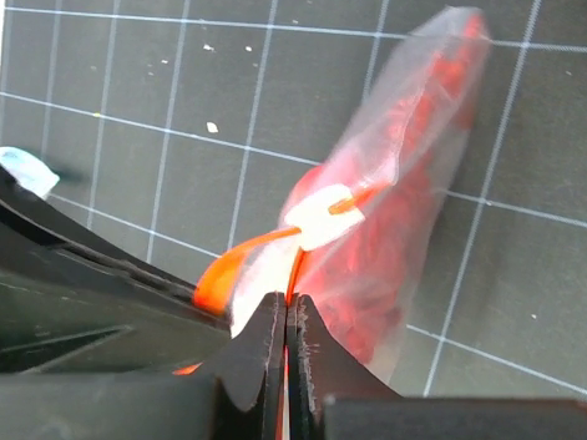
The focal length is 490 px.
- Check whether the distance from the camera to pixel (524,312) is below 16 centimeters. True or false?
= false
- Between pixel (247,332) and pixel (586,345), which is nearer the lens?
= pixel (247,332)
- distance camera pixel (367,94)
Report lengths in centimeters. Digits only.
= 39.5
- Need to know how much deeper pixel (573,203) is than pixel (310,354). Report lengths in centimeters. Digits only.
= 23.0
